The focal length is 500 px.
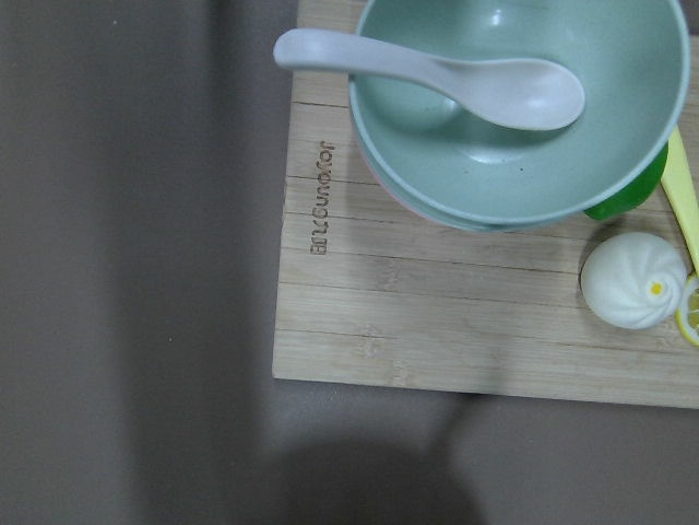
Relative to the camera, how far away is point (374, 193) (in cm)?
31.7

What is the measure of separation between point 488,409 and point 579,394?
0.060 meters

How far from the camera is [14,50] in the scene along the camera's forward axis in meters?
0.312

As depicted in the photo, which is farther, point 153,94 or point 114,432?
point 114,432

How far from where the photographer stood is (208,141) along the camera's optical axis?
1.054 ft

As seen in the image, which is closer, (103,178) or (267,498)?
(103,178)

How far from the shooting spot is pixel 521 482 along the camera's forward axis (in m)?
0.356

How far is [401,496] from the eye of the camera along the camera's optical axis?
35.6 centimetres

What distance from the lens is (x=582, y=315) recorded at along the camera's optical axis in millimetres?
330

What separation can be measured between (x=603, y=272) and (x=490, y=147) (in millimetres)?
113

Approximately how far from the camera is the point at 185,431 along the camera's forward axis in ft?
1.135

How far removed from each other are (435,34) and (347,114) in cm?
7.9

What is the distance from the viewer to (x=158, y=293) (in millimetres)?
333

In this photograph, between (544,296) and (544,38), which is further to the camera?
(544,296)

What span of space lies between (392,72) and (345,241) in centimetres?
12.5

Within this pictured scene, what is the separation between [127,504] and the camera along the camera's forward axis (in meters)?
0.352

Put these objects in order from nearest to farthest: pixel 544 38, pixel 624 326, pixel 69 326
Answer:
1. pixel 544 38
2. pixel 624 326
3. pixel 69 326

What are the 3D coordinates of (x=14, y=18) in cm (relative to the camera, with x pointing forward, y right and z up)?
(31.0, -20.8, 15.0)

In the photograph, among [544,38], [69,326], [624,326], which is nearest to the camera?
[544,38]

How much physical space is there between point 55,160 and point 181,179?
0.081m

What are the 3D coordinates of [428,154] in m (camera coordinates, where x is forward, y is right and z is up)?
(0.253, 0.039, 0.053)

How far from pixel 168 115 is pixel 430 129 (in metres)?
0.169

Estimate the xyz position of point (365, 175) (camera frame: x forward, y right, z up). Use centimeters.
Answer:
(31.5, 0.9, 5.3)
